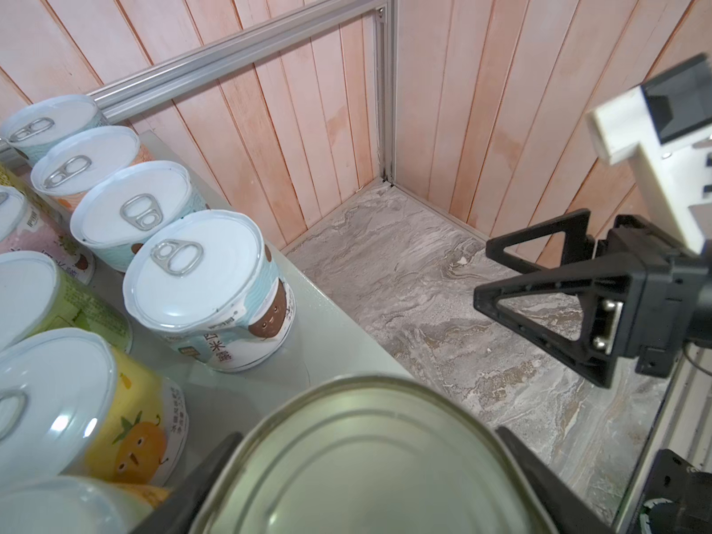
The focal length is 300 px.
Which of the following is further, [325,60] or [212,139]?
[325,60]

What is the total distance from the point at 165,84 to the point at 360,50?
39.2 centimetres

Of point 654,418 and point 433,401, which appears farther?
point 654,418

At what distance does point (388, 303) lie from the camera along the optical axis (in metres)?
0.612

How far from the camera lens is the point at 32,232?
213 millimetres

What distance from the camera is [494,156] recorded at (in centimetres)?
62.2

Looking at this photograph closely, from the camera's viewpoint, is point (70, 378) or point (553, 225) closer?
point (70, 378)

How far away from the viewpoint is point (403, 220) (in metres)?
0.740

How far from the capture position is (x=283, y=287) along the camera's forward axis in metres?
0.193

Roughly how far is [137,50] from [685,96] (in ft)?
1.811

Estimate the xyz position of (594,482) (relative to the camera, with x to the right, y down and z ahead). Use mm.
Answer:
(343, 289, 406)

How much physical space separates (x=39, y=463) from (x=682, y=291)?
28.6cm

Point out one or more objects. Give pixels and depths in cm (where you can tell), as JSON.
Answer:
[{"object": "dark-blue tin", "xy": [366, 463]}, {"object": "small tins", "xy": [189, 287], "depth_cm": 16.1}]

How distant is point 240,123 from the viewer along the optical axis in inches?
21.43

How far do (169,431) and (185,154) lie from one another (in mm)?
466

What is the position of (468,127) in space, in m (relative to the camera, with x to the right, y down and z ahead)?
(0.239, -0.275, 0.630)

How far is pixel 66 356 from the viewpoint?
0.143 meters

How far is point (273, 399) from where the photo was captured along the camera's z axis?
18.3 centimetres
